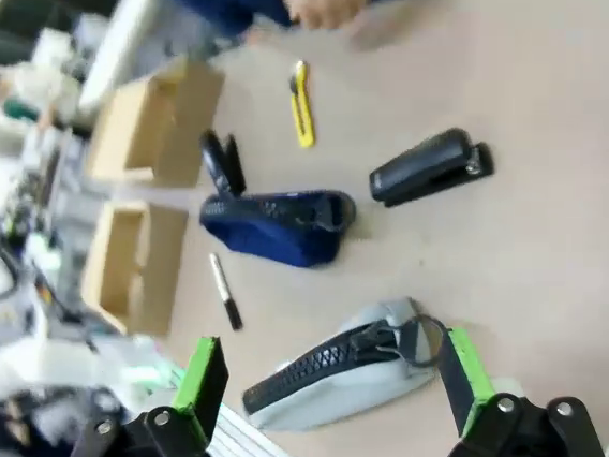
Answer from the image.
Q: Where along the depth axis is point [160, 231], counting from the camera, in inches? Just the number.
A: 25.9
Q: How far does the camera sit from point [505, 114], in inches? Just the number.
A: 13.0
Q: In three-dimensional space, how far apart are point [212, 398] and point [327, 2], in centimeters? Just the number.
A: 41.2
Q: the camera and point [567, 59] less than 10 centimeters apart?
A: no
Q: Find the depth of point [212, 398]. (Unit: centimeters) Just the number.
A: 11.8
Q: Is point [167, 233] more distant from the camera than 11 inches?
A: yes
